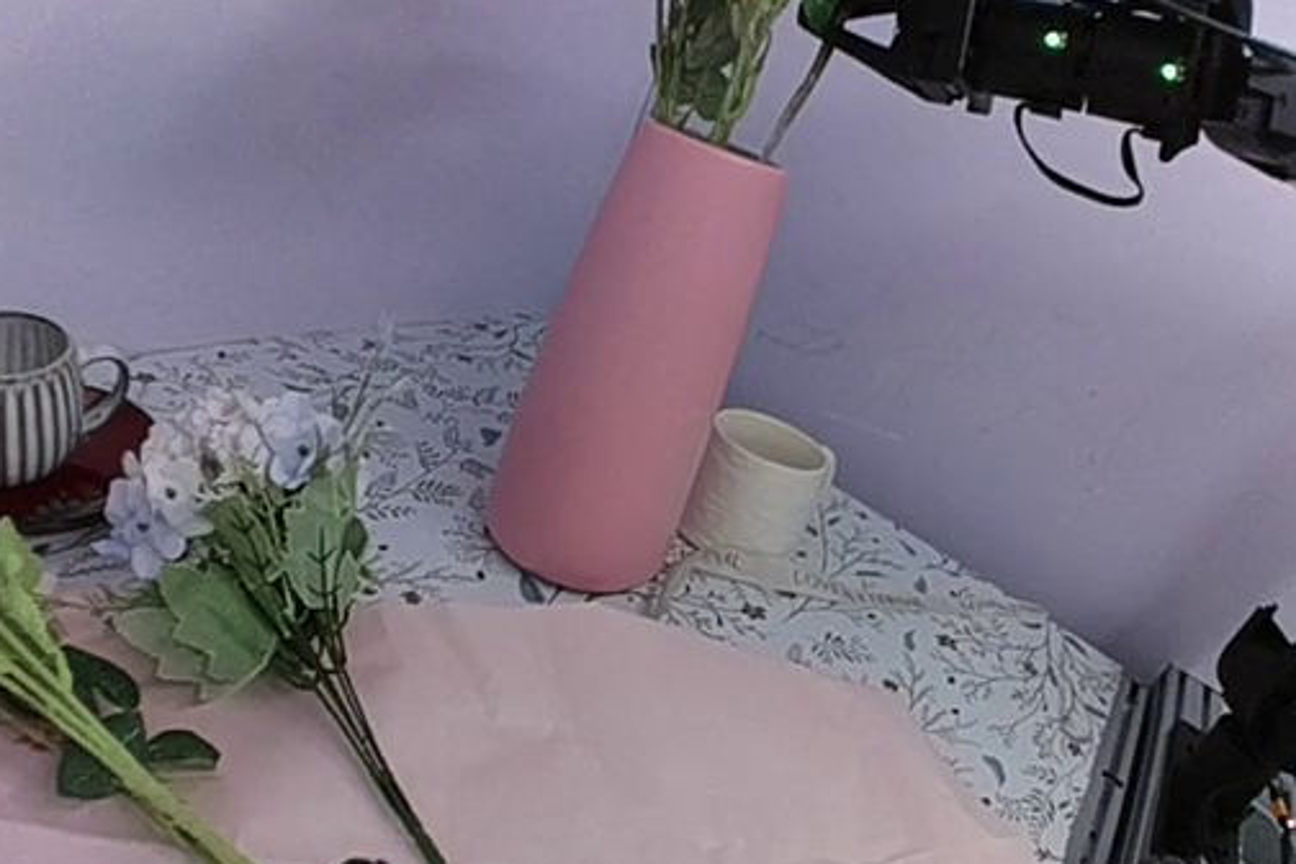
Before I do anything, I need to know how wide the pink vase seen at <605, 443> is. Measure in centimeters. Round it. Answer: ~10 cm
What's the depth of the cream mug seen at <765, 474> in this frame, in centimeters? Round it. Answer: ~60 cm
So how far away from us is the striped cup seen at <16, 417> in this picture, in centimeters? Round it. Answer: ~33 cm
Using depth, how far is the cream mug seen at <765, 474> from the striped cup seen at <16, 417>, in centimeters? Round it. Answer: ~46 cm
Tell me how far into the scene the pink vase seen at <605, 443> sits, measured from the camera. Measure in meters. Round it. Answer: ~0.48 m
